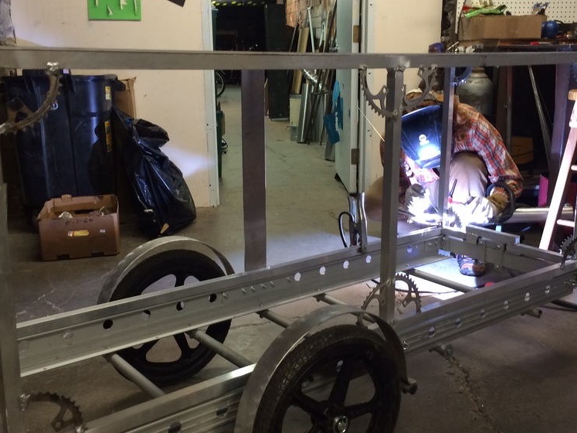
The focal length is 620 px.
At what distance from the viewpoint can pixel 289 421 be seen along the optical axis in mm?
1959

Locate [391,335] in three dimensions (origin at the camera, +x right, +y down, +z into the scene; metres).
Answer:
(0.27, 0.31, 1.62)

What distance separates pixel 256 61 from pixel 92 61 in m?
0.37

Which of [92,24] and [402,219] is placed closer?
[402,219]

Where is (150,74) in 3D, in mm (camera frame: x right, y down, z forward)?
(-973, -998, 4404)

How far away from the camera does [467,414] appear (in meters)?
2.00

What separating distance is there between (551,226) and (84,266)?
7.92ft

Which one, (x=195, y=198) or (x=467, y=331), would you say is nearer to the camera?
(x=467, y=331)

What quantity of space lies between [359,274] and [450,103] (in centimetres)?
82

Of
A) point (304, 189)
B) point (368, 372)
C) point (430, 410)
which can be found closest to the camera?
point (368, 372)

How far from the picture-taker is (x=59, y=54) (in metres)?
1.09

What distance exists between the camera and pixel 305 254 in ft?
11.5

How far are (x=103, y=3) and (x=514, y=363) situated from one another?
11.3 ft

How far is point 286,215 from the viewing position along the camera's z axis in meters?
4.35

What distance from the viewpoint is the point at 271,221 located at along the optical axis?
13.8 ft

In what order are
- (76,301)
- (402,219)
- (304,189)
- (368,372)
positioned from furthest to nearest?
1. (304,189)
2. (402,219)
3. (76,301)
4. (368,372)

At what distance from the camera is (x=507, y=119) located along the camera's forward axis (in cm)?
399

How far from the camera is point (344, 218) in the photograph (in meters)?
3.96

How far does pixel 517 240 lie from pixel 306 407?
4.40 ft

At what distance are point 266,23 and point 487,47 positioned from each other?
646 centimetres

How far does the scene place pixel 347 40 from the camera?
4672 mm

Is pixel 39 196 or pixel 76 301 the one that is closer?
pixel 76 301

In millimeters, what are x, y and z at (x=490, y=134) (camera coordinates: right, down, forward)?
(976, -398, 3000)
